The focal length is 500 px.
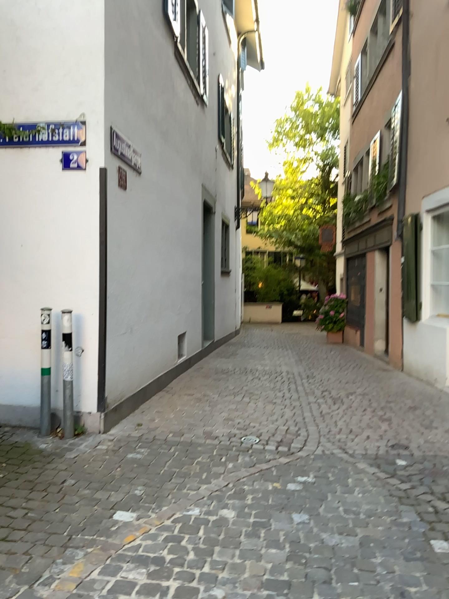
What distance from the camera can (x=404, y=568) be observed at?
225 centimetres

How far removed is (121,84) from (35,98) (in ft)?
2.51

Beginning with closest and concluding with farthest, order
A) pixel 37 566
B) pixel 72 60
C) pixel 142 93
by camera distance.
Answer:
pixel 37 566
pixel 72 60
pixel 142 93

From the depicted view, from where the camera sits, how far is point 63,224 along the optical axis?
13.5 feet

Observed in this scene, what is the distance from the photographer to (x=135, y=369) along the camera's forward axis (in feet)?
16.2

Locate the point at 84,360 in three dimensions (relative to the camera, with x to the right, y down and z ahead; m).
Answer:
(-1.14, 0.55, 4.09)

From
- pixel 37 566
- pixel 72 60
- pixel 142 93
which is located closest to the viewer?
pixel 37 566

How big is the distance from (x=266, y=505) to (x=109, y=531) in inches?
35.0

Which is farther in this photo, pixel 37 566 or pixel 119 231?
pixel 119 231

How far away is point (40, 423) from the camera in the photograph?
4102mm

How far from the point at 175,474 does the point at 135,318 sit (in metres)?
1.97

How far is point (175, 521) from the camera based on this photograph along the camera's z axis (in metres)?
2.65

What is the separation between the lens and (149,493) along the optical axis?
3.00 m

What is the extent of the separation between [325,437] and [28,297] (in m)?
2.76

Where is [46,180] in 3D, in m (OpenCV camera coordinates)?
(-1.47, -0.94, 4.14)

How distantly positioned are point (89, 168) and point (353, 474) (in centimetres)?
308

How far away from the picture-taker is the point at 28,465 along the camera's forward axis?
132 inches

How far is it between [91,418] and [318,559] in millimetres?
2318

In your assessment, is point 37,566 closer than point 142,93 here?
Yes

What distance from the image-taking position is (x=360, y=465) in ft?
11.7

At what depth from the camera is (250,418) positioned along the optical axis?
4.72 m

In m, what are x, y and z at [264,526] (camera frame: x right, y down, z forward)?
(0.21, 1.22, 2.62)
